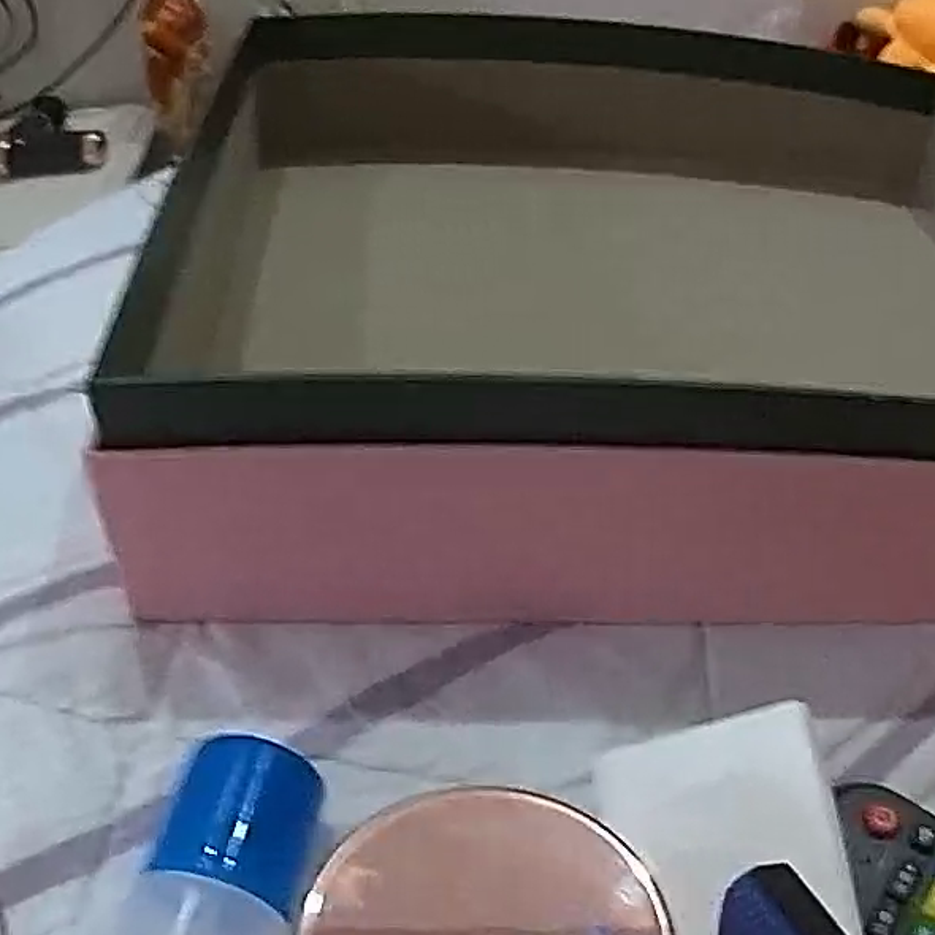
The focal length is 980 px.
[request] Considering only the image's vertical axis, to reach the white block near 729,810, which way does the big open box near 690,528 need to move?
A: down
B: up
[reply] A: down
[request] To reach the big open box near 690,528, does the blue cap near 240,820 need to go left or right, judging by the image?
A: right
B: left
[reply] A: right
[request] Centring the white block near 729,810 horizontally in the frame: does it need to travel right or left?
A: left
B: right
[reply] A: left
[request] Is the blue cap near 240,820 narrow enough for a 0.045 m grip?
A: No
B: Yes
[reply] B: Yes
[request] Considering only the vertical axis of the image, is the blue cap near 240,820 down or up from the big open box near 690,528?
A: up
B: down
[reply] B: down
